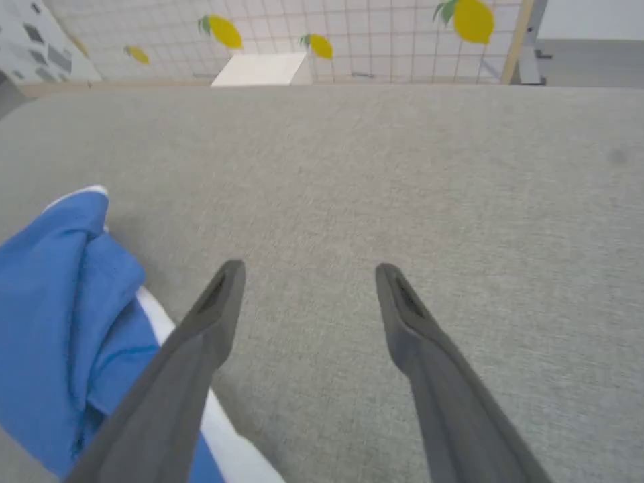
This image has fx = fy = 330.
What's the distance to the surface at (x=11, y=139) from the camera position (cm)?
Roughly 40.7 centimeters.
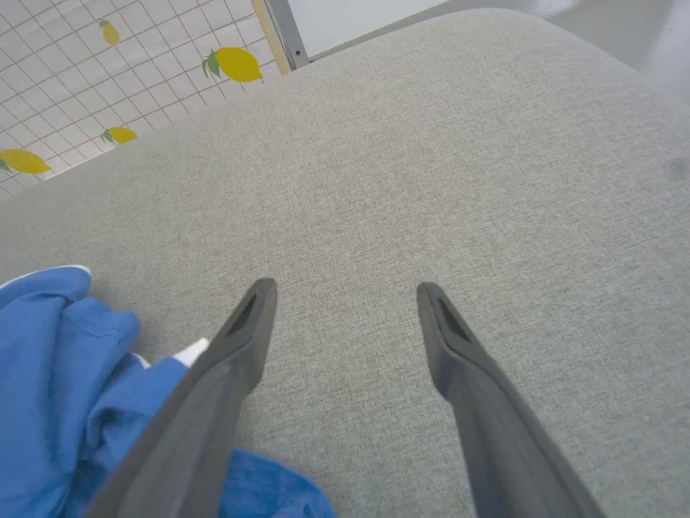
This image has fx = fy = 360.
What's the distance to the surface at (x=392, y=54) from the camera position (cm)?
Roughly 33.5 centimeters.
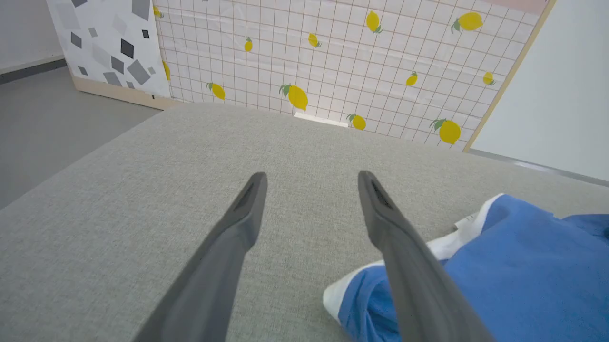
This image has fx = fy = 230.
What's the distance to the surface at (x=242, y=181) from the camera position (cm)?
Roughly 25.1 centimeters.
